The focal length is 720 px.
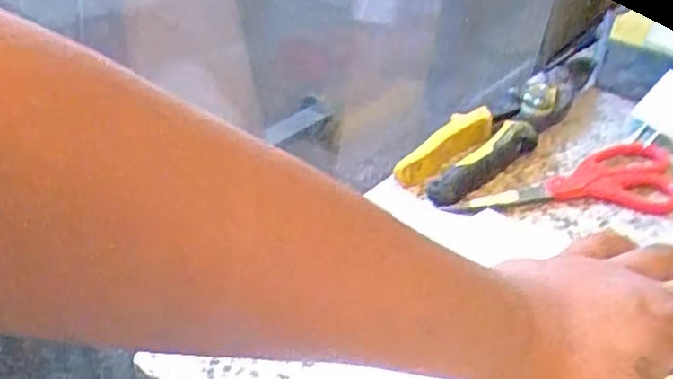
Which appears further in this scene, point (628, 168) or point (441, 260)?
point (628, 168)

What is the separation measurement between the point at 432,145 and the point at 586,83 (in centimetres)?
17.9

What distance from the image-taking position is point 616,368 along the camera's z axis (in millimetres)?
293

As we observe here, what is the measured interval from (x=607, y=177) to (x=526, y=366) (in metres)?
0.26

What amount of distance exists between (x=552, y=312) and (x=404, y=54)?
20.84 inches

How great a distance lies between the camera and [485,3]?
664 millimetres

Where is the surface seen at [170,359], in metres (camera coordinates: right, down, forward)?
(-0.090, 0.092, 0.388)

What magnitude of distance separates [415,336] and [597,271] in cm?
11.4

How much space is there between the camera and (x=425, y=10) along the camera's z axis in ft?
2.40

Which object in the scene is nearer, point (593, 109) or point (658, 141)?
point (658, 141)

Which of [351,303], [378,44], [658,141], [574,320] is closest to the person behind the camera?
[351,303]

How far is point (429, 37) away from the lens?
751 millimetres

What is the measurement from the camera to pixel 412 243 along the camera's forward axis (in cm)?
28.1

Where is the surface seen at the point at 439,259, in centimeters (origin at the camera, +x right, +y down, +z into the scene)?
(4.1, 2.8, 28.6)

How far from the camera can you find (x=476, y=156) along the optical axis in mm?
517

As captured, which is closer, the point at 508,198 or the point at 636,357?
the point at 636,357

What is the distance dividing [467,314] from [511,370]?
0.03 m

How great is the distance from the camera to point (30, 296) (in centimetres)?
21.1

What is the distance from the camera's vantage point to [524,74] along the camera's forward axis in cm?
66.1

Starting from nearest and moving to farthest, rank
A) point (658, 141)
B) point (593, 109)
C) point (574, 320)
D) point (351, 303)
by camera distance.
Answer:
point (351, 303) < point (574, 320) < point (658, 141) < point (593, 109)

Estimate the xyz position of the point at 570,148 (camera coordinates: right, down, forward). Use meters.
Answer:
(0.183, -0.032, 0.562)

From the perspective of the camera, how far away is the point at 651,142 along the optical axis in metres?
0.55

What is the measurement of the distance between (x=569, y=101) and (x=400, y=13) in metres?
0.22
